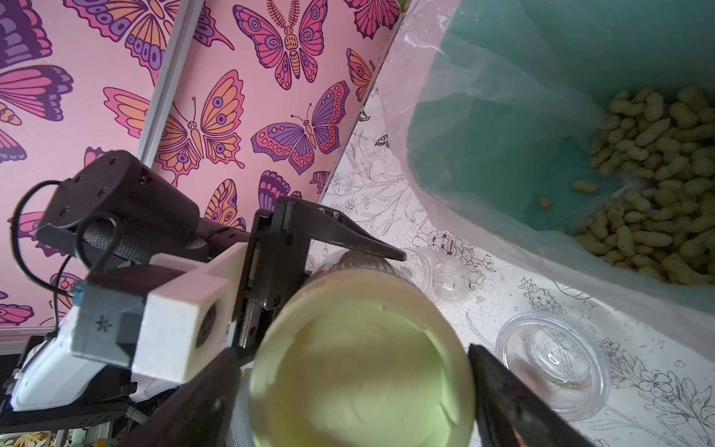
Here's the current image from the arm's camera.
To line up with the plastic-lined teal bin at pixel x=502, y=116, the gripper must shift right.
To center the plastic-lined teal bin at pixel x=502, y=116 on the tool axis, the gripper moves 13 centimetres right and 7 centimetres up.
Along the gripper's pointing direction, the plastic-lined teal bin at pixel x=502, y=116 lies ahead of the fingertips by 16 centimetres.
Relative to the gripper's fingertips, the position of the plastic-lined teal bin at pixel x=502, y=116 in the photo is higher.
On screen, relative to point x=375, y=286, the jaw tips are lower.
